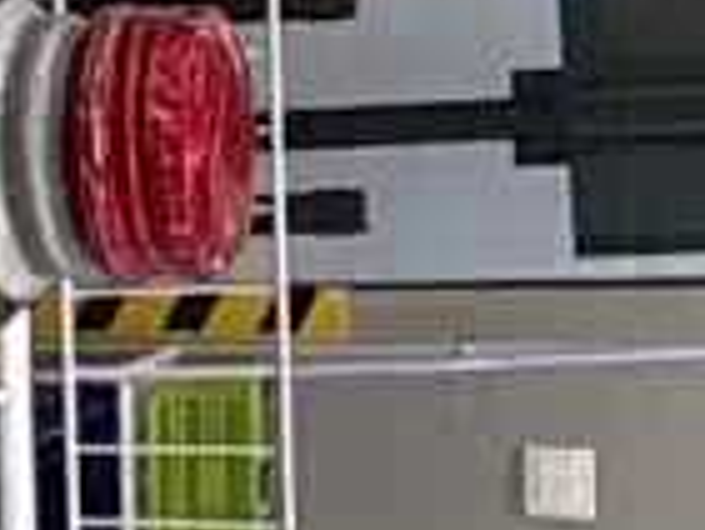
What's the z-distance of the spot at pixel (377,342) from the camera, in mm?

2021

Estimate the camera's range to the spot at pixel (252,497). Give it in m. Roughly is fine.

1.75

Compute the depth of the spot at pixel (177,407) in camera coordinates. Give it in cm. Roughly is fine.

176

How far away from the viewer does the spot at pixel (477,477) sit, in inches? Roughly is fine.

79

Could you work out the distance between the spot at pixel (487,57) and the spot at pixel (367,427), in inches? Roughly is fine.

28

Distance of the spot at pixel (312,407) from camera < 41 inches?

No.

